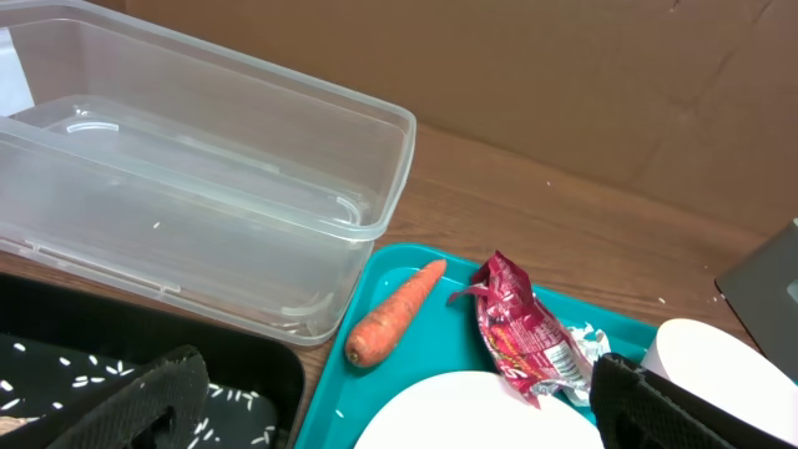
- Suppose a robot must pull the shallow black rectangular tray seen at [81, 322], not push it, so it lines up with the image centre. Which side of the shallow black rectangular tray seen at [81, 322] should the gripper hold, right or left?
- right
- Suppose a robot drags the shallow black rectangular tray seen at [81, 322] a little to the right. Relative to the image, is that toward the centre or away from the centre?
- toward the centre
